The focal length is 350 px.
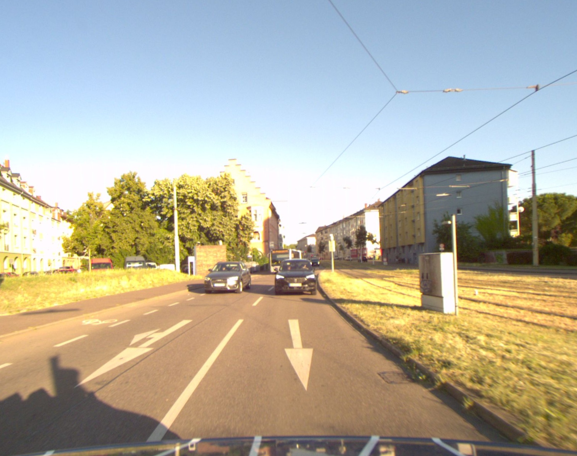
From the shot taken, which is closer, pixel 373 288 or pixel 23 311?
pixel 23 311

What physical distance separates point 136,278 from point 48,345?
48.9ft

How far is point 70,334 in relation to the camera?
302 inches

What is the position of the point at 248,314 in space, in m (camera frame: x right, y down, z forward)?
(-1.27, 2.70, 10.45)

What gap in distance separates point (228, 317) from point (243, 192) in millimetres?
55249

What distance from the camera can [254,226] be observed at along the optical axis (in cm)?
6115

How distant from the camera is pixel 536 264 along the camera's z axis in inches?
1430

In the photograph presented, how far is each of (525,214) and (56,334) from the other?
68.5 meters

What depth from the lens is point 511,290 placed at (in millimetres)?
17450

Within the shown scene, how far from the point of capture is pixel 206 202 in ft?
166

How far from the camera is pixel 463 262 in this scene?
181 feet

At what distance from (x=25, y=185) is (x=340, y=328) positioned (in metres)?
67.4

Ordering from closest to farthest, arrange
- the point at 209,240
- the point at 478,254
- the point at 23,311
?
the point at 23,311, the point at 209,240, the point at 478,254

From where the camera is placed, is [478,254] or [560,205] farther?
[560,205]

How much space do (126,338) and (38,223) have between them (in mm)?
65888

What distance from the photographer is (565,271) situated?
32.1 m

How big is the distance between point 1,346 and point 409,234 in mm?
68382

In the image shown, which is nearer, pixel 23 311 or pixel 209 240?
pixel 23 311

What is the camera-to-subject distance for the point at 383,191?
21121 mm

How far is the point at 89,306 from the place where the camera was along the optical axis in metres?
11.8

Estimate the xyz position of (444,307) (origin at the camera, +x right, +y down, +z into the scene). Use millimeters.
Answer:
(3819, 1996, 8818)

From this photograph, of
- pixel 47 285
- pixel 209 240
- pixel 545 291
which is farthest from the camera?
pixel 209 240

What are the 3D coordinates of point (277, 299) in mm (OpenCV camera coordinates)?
(-544, 3193, 15051)
